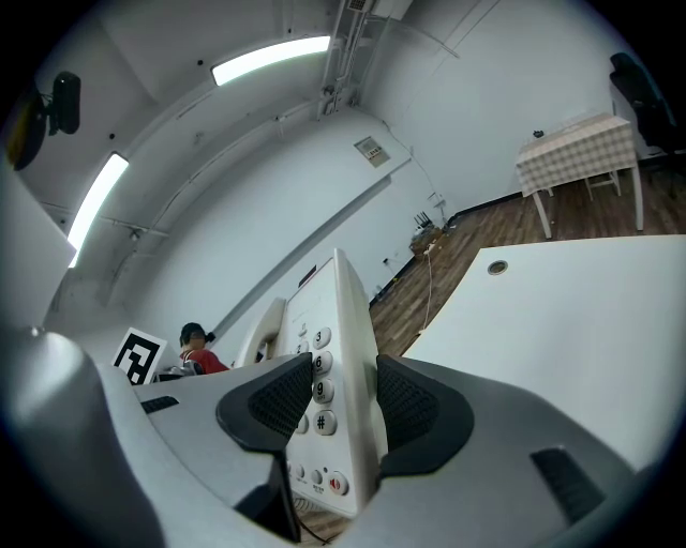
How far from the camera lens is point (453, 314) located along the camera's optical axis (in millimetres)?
409

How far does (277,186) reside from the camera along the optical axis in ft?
6.604

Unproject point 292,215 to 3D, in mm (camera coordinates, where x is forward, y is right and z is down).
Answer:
(2087, -715, -813)

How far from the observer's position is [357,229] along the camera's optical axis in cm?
236.7

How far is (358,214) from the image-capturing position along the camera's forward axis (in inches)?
92.78

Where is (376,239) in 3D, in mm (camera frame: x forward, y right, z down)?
(2433, 496, -551)

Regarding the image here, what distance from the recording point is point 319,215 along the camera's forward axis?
217.0 cm

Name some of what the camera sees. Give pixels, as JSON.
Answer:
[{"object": "keypad", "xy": [318, 365]}]

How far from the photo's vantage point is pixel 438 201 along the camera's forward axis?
255.2cm

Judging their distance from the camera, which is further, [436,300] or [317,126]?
[317,126]

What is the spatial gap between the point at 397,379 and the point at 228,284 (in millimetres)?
2465

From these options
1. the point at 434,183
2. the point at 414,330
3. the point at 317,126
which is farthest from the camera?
the point at 434,183

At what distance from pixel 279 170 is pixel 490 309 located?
2.651 m

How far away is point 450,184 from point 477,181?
46.8 cm

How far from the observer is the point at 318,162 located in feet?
6.942

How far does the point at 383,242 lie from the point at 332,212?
0.892m

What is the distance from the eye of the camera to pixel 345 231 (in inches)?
91.82

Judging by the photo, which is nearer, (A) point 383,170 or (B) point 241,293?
(B) point 241,293
